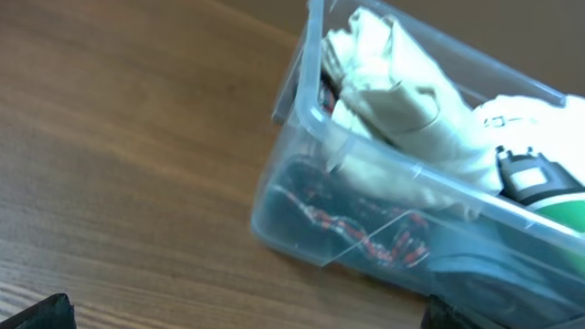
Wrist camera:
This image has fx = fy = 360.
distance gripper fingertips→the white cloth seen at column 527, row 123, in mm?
361
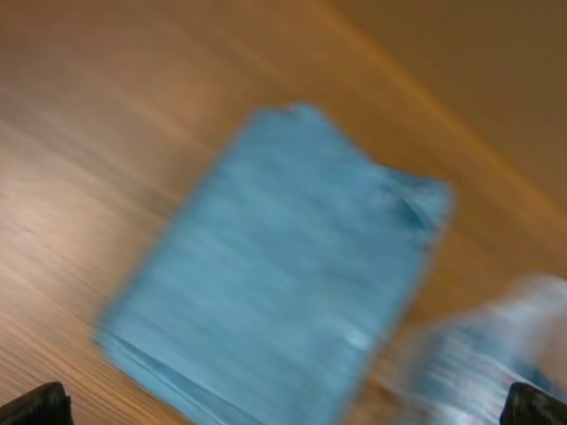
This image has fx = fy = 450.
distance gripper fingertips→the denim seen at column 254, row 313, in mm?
196
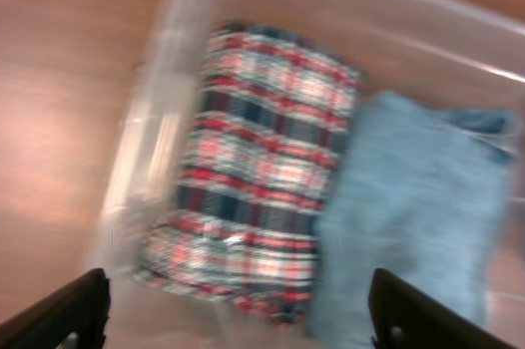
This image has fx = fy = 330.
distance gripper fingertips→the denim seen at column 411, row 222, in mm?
227
